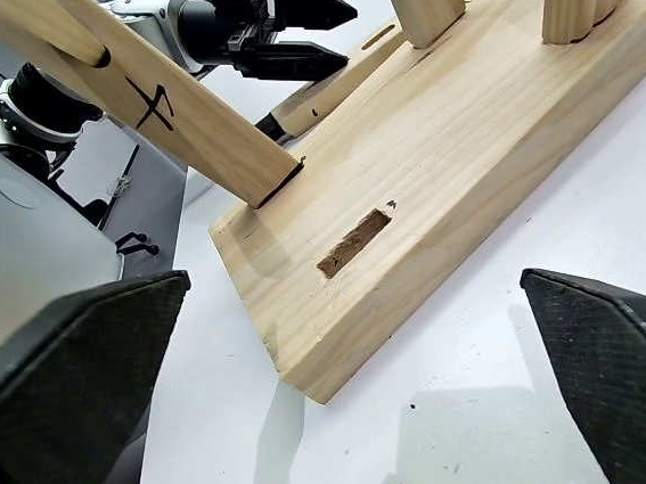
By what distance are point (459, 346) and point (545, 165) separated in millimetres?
80

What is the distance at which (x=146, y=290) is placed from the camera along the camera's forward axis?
8.2 cm

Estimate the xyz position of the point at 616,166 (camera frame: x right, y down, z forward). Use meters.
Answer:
(0.109, -0.028, 0.123)

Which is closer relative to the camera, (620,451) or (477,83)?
(620,451)

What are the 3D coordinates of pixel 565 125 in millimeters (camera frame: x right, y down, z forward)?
(94, -45, 131)

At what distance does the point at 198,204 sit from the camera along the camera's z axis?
1.193 feet

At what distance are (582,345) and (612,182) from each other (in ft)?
0.275

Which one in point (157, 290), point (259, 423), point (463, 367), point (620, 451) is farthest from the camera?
point (259, 423)

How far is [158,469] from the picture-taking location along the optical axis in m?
0.166

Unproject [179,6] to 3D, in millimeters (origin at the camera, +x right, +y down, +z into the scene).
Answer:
(-119, -195, 307)

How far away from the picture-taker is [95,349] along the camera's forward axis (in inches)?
2.56

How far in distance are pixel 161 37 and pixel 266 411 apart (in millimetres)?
311

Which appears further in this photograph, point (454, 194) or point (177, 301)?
point (454, 194)

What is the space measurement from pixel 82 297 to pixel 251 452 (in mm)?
107

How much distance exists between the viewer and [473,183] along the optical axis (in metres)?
0.123

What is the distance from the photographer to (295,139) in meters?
0.304

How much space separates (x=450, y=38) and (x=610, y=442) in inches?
8.65

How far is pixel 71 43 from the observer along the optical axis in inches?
5.81

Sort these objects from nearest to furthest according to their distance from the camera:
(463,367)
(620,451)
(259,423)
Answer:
(620,451) → (463,367) → (259,423)

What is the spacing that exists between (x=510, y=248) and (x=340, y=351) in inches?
2.97

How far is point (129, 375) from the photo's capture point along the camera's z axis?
74 mm

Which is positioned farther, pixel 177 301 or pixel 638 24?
pixel 638 24

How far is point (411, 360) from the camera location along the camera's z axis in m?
0.124
